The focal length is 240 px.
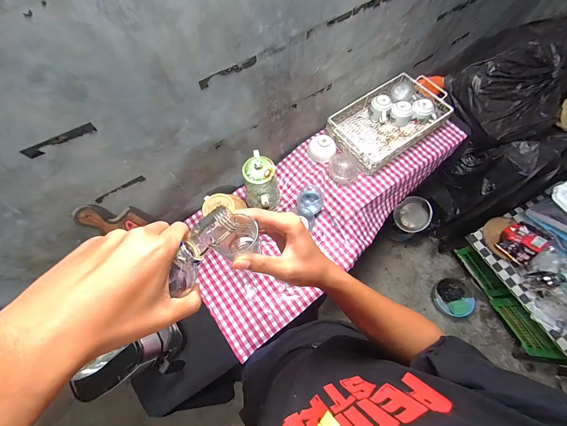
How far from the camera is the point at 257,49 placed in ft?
1.790

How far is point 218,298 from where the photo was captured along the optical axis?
0.756m

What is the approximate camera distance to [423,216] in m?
1.392

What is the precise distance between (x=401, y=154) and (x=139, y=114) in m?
0.850

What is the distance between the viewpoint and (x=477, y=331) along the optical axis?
4.584 ft

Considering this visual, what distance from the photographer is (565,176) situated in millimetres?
1120

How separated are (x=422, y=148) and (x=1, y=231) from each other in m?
1.258

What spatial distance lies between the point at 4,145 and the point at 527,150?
149.2 cm

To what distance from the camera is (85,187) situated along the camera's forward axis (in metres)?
0.557

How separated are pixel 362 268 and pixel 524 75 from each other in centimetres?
111.2

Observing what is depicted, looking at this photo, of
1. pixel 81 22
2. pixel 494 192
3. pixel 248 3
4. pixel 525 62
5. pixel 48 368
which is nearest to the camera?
pixel 48 368

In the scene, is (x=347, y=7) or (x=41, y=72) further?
(x=347, y=7)

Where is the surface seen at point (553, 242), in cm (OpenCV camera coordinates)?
(128.2, 14.0, 113.9)

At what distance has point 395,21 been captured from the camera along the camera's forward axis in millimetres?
748

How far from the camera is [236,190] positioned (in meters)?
0.910

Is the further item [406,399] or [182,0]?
[182,0]

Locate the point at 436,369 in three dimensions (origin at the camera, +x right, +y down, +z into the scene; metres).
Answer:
(0.173, 0.176, 0.270)

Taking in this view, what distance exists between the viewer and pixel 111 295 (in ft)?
0.516

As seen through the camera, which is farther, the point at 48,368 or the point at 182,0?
the point at 182,0

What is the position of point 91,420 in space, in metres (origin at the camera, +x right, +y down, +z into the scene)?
(-0.947, 1.023, 1.183)

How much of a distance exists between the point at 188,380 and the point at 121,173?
59.0 cm

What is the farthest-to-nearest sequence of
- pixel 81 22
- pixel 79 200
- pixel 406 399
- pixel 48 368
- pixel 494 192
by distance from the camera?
pixel 494 192, pixel 79 200, pixel 81 22, pixel 406 399, pixel 48 368

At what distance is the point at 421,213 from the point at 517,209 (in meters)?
0.418
